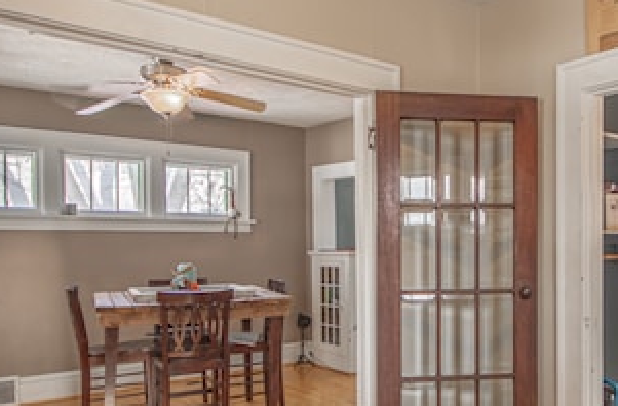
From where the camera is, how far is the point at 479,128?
2809 millimetres

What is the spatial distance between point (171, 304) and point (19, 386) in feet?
7.59

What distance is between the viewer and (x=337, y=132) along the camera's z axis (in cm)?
647

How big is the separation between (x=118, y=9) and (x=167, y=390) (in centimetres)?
244

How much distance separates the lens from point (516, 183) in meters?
2.72

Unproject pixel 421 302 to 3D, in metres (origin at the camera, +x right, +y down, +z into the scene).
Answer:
(0.54, 0.47, 2.80)

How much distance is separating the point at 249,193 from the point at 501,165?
4.00 meters

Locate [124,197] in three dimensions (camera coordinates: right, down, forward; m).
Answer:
(-1.62, -0.01, 6.06)

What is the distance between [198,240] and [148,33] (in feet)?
13.4

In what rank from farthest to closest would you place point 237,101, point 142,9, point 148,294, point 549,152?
point 148,294 → point 237,101 → point 549,152 → point 142,9

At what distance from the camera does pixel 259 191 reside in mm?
6592

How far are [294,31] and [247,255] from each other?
409cm

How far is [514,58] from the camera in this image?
2979 millimetres

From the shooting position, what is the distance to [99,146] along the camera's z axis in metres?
5.89

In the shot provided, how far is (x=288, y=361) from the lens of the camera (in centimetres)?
651

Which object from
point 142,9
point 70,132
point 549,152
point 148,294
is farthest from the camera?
point 70,132

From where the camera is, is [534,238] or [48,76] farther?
[48,76]

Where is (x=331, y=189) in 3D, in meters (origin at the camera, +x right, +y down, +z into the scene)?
(0.28, -0.13, 6.67)

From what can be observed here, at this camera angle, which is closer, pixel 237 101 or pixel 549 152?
pixel 549 152

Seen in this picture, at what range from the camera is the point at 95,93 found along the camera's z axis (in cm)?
564

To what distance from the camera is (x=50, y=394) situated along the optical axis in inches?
218

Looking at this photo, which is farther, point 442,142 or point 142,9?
point 442,142

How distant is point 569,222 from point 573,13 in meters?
0.96
